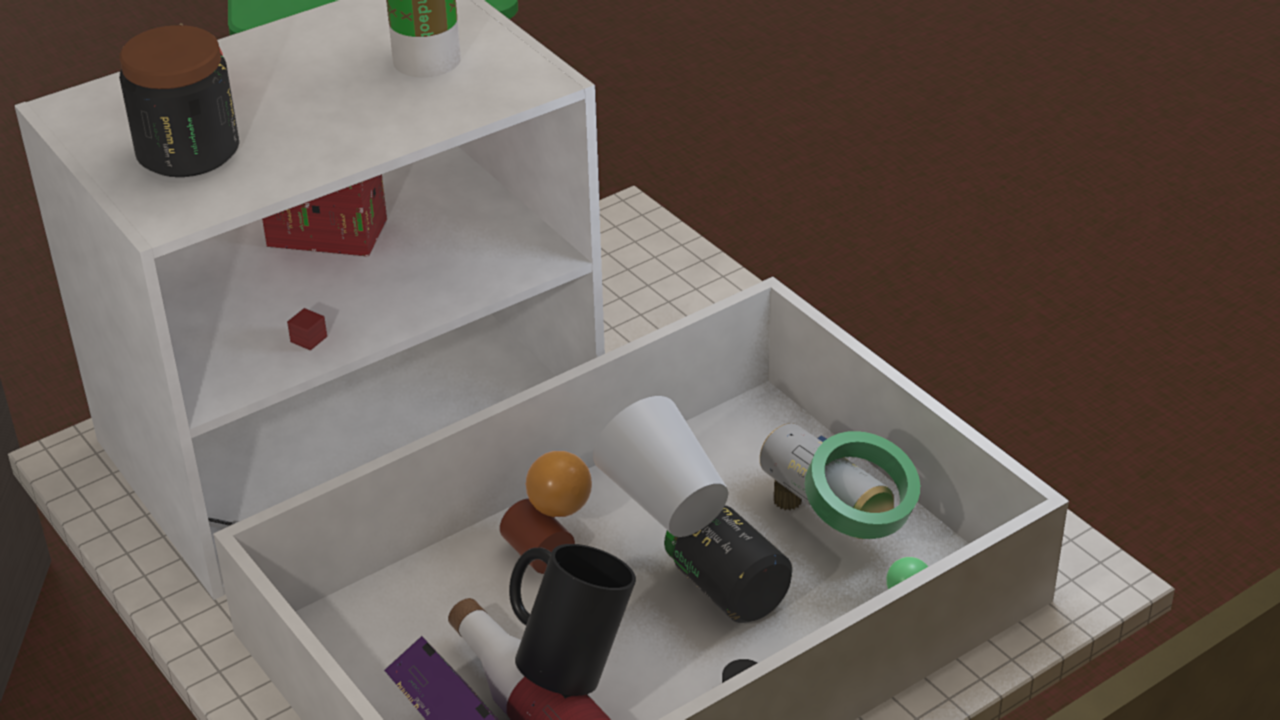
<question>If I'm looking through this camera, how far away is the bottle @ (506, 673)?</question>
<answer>Approximately 1.67 m.</answer>
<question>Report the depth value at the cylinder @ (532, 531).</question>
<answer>Roughly 1.81 m from the viewpoint.</answer>
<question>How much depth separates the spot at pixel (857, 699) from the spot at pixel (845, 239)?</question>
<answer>It's 1.71 m deeper.</answer>
